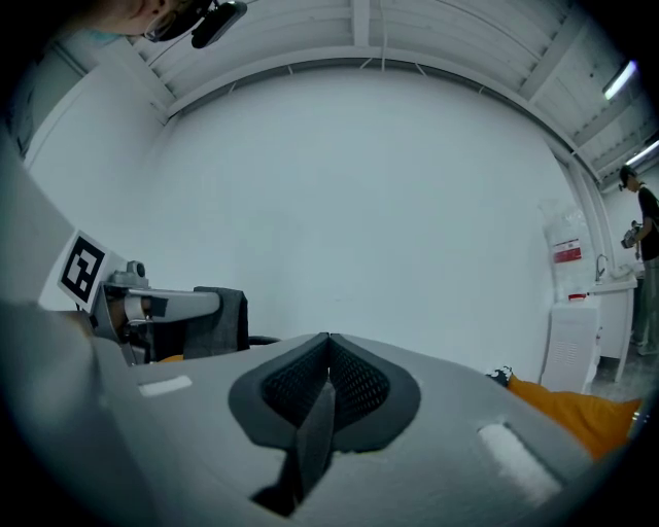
Say whether point x=210, y=174 sits closer to the lens than point x=299, y=268 does.
Answer: No.
At what distance from the camera does point x=303, y=151 appear (cm)?
Answer: 60.2
Report the depth value at point x=322, y=273. Use cm.
Answer: 50.0
